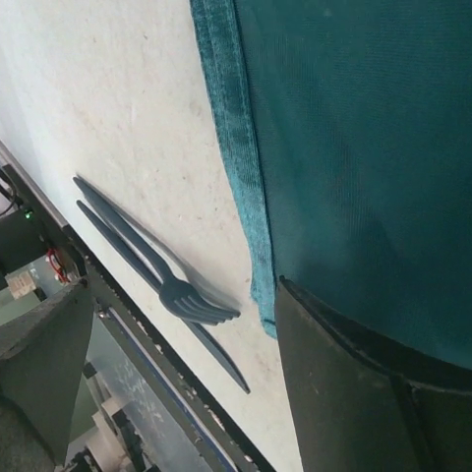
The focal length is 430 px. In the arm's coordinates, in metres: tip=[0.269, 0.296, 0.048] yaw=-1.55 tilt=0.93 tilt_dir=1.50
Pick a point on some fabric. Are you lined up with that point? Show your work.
Fabric: pixel (408, 118)
Where the gripper would land if it went straight down: (245, 246)
Gap right in the image ≈ 0.037 m
Gap up in the image ≈ 0.072 m
Image right, in the arm's axes = (cos(yaw), sin(yaw)) = (cos(-1.55), sin(-1.55)) = (0.021, -1.000)
Image up, in the arm's axes = (-sin(yaw), cos(yaw)) = (1.000, 0.021)
Move = gap right * image right + gap up * image up = 0.037 * (0.021, -1.000) + 0.072 * (1.000, 0.021) = (0.073, -0.035) m
New position = tip + move = (0.269, 0.296) + (0.073, -0.035) = (0.342, 0.261) m
Distance to move = sqrt(0.073^2 + (-0.035)^2) = 0.081 m
Lined up (within 0.02 m)? 0.081 >= 0.02, so no
